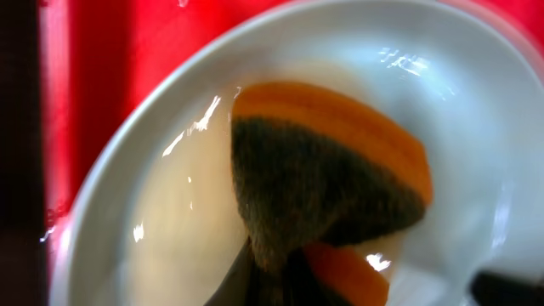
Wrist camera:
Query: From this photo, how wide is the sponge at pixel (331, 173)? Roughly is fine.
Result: 72 millimetres
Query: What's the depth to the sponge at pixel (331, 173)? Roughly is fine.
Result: 105 millimetres
